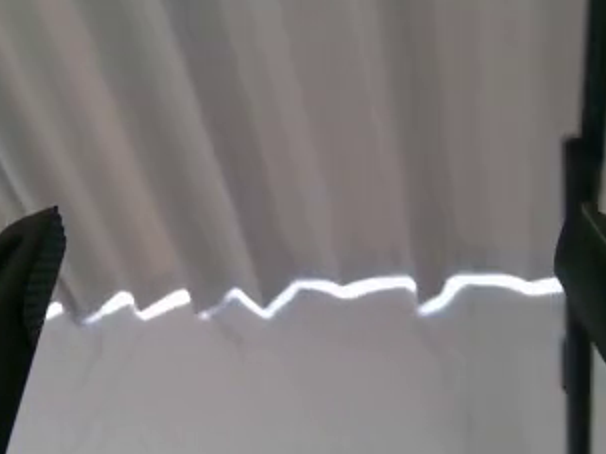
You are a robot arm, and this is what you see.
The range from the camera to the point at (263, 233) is 1.53 m.
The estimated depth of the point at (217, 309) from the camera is 1.64 m.
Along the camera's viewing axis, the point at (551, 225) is 1.37 m out.
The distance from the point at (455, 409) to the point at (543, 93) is 0.61 m.
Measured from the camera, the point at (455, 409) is 1.25 m away.
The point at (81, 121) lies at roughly 1.41 m from the camera.
